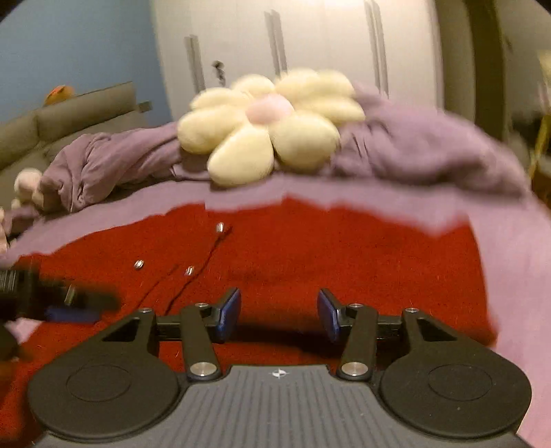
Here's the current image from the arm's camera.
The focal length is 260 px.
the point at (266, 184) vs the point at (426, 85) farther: the point at (426, 85)
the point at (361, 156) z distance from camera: 503 millimeters
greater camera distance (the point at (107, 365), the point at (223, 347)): the point at (223, 347)
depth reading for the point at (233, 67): 1850 millimeters
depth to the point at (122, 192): 755 millimeters
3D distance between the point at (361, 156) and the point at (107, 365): 538 millimeters
